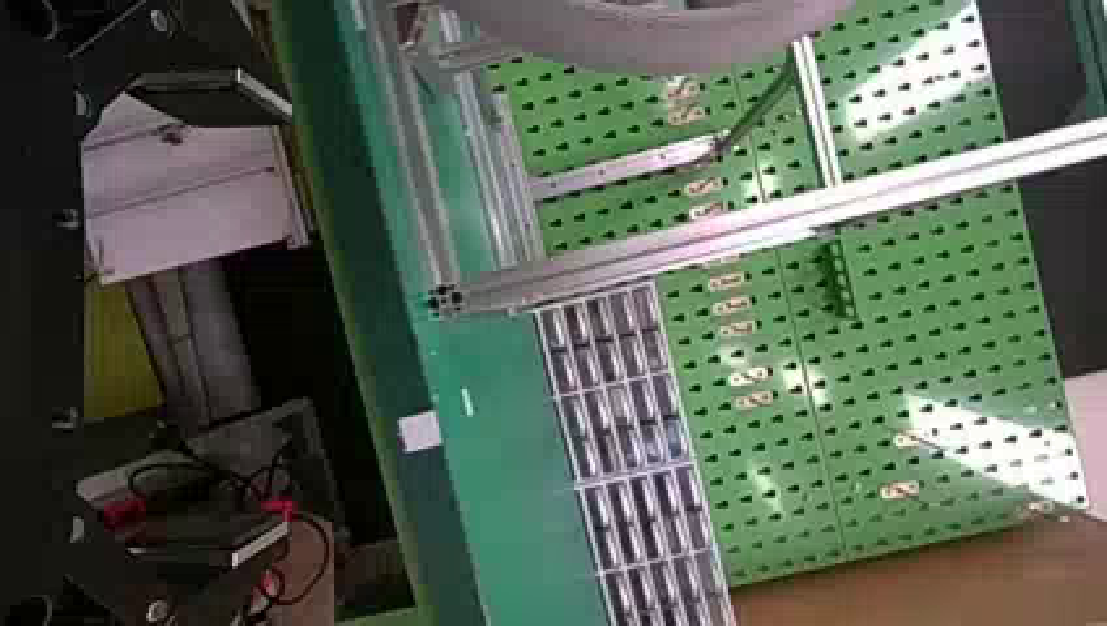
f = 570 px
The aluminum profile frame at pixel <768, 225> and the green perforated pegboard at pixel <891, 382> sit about 1.015m from each other.
